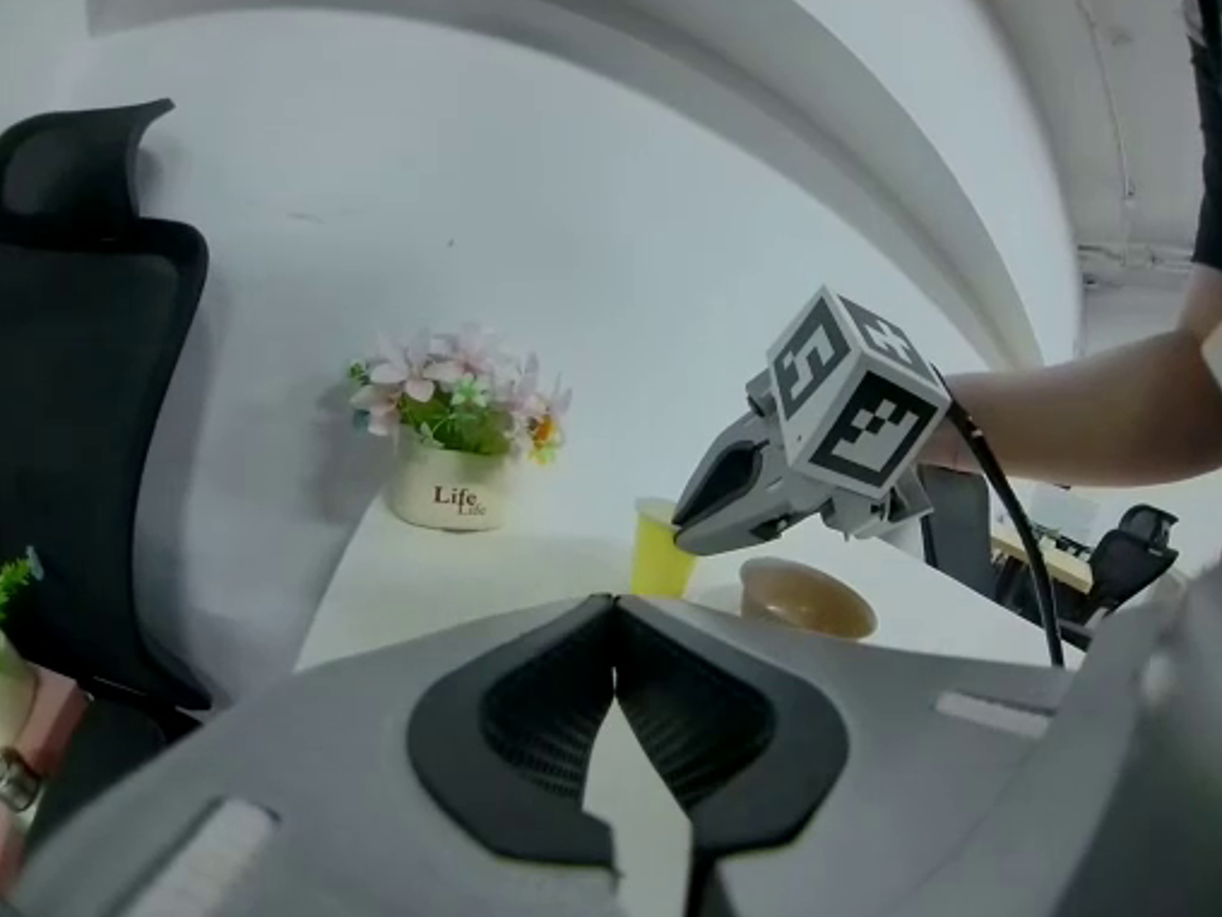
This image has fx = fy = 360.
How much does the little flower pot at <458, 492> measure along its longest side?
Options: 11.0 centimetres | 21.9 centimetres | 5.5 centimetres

11.0 centimetres

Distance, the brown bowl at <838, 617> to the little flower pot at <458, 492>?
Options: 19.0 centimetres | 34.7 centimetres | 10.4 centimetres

34.7 centimetres

